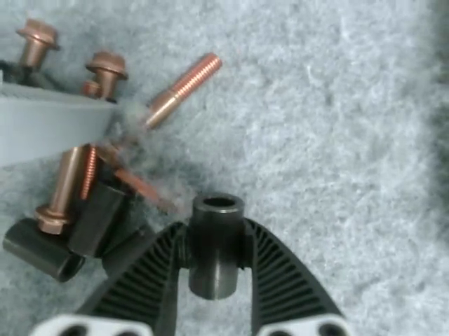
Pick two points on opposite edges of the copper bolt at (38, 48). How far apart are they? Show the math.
True size ≈ 2.3 cm
Opposite edges: (36, 19), (40, 66)
Apparent size = √((40 − 36)² + (66 − 19)²) = 47 px
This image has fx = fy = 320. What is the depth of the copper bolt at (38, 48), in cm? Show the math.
Distance from the camera = focal length × true size / apparent size = 320 × 2.3 / 47 = 15.7 cm
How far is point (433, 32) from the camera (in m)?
0.155
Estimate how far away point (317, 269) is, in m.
0.146
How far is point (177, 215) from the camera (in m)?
0.155
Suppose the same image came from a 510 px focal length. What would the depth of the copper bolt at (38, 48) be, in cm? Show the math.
Distance from the camera = focal length × true size / apparent size = 510 × 2.3 / 47 = 25.0 cm
